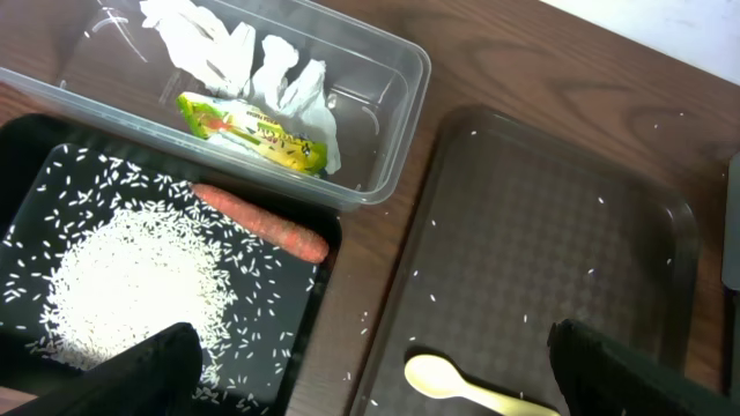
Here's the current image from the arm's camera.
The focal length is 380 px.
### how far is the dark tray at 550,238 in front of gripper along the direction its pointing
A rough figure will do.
26 centimeters

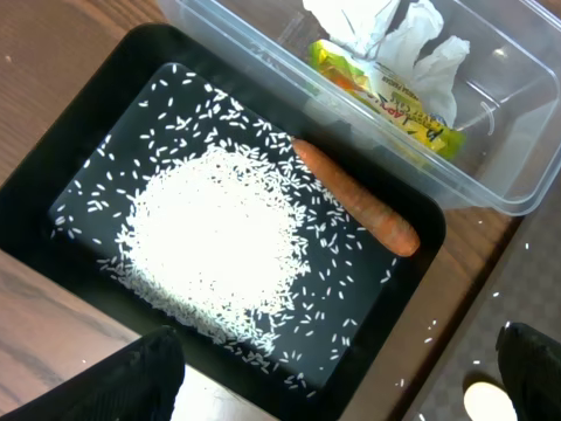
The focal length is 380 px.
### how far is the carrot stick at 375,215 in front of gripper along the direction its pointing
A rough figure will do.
19 centimeters

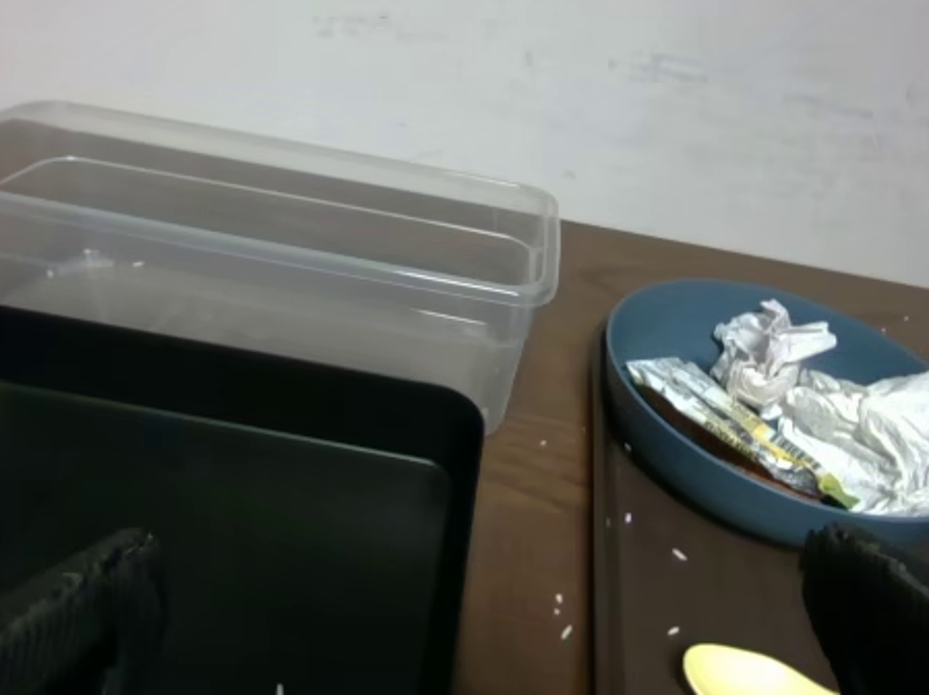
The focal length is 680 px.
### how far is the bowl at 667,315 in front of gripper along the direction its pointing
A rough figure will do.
32 centimeters

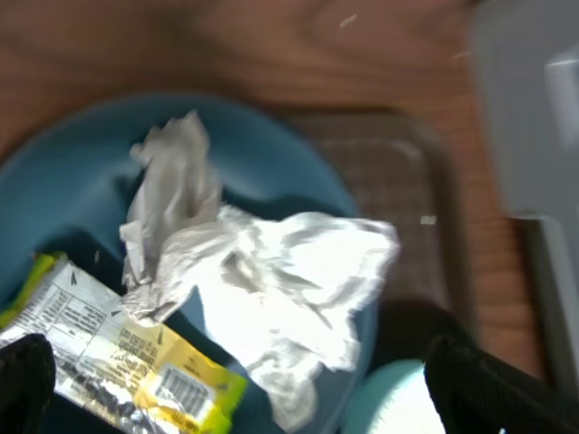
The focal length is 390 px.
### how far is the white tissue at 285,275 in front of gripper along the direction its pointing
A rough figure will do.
10 centimeters

